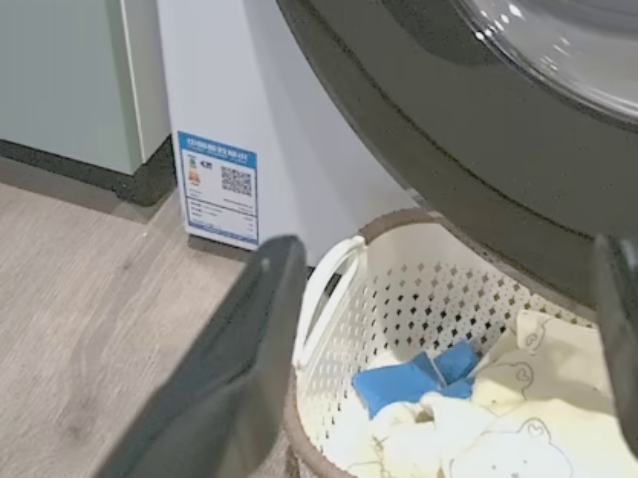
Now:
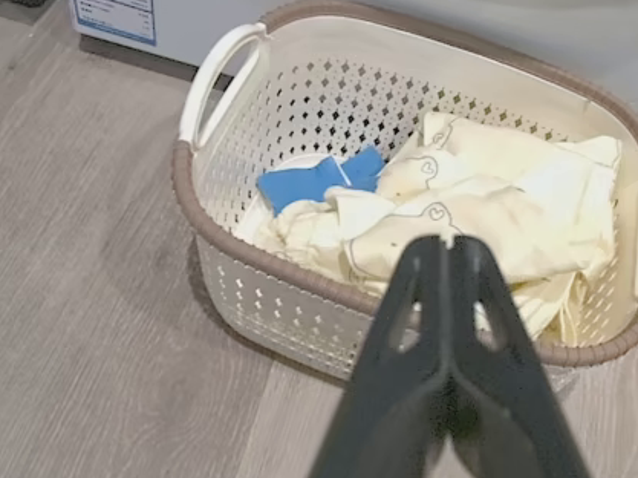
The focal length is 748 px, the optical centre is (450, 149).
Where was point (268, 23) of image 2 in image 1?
[366, 235]
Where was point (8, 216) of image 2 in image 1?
[118, 420]
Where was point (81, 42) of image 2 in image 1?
[190, 240]
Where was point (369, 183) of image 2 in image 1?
[464, 385]
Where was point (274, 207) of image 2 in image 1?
[370, 408]
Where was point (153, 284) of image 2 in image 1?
out of view
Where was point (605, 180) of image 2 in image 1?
out of view
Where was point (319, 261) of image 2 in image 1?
out of view
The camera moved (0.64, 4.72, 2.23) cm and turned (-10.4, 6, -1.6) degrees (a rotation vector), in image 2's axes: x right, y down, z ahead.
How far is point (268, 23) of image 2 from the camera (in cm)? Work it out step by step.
Same point in image 1: (366, 235)
Lens distortion: small
Corrected for the turn = (366, 235) rotated by (10.4, -6, 1.6) degrees = (285, 95)
Parallax in y = 95 - 23 = 72 px
Pixels from centre = 95 - 149 = -54 px
Depth = (focal length * move down - pixels from centre * move ahead) / parallax = (748 * 4.72 - (-54) * 2.23) / 72 = (3530.56 - (-120.42)) / 72 = 3650.98 / 72 = 50.7 cm
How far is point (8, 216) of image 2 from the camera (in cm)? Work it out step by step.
Same point in image 1: (118, 420)
Lens distortion: small
Corrected for the turn = (118, 420) rotated by (10.4, -6, 1.6) degrees = (32, 274)
Parallax in y = 274 - 216 = 58 px
Pixels from centre = 274 - 149 = 125 px
Depth = (focal length * move down - pixels from centre * move ahead) / parallax = (748 * 4.72 - 125 * 2.23) / 58 = (3530.56 - 278.75) / 58 = 3251.81 / 58 = 56.1 cm
